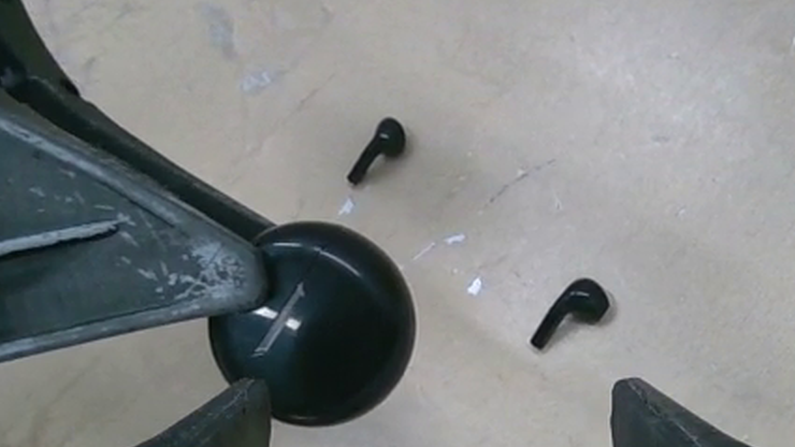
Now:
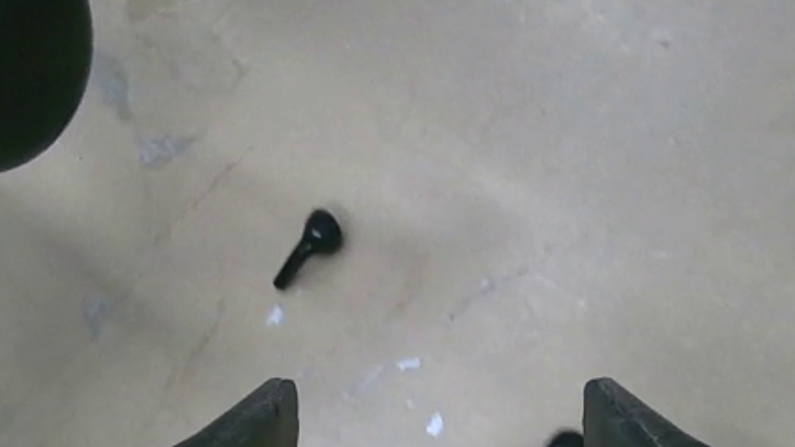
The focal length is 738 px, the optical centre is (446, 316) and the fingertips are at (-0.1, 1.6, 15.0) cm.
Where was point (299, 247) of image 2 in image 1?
[369, 146]
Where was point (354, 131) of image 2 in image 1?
[418, 59]
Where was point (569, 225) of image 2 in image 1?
[590, 124]
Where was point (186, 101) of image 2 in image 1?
[281, 41]
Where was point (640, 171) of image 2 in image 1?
[647, 80]
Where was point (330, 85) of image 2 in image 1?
[400, 24]
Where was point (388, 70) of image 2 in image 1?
[447, 11]
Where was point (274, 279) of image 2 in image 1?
[347, 175]
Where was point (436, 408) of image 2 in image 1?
[476, 273]
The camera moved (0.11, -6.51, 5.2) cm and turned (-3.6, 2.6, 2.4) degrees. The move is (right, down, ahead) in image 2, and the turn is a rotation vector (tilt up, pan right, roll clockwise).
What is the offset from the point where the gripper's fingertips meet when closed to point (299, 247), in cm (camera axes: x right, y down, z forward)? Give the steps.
In image 1: (369, 146)
Lens distortion: small
With the camera's turn undone = (369, 146) rotated by (3.6, -2.6, -2.4) degrees = (325, 99)
Disparity in y = 99 - 247 = -148 px
Pixels from centre = 99 - 316 = -217 px
Depth = (focal length × move down - pixels from centre × move ahead) / disparity = (738 × (-6.51) - (-217) × 5.2) / (-148) = (-4804.38 - (-1128.4)) / (-148) = -3675.98 / (-148) = 24.8 cm
Right of the camera = (x - centre x) × depth / focal length = (299 - 446) × 24.8 / 738 = -4.9 cm
Down from the camera = (y - centre y) × depth / focal length = (247 - 316) × 24.8 / 738 = -2.3 cm
From the fingertips = (right, down, depth) - fingertips = (-4.9, -2.3, 24.8) - (-0.1, 1.6, 15.0) = (-4.8, -3.9, 9.8) cm
Would closing now pinch that exact spot? no
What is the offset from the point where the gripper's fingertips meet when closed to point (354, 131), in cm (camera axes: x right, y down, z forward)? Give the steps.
In image 1: (418, 59)
Lens distortion: small
With the camera's turn undone = (418, 59) rotated by (3.6, -2.6, -2.4) degrees = (371, 7)
Disparity in y = 7 - 131 = -124 px
Pixels from centre = 7 - 316 = -309 px
Depth = (focal length × move down - pixels from centre × move ahead) / disparity = (738 × (-6.51) - (-309) × 5.2) / (-124) = (-4804.38 - (-1606.8)) / (-124) = -3197.58 / (-124) = 25.8 cm
Right of the camera = (x - centre x) × depth / focal length = (354 - 446) × 25.8 / 738 = -3.2 cm
Down from the camera = (y - centre y) × depth / focal length = (131 - 316) × 25.8 / 738 = -6.5 cm
From the fingertips = (right, down, depth) - fingertips = (-3.2, -6.5, 25.8) - (-0.1, 1.6, 15.0) = (-3.1, -8.1, 10.8) cm
Would closing now pinch that exact spot? no
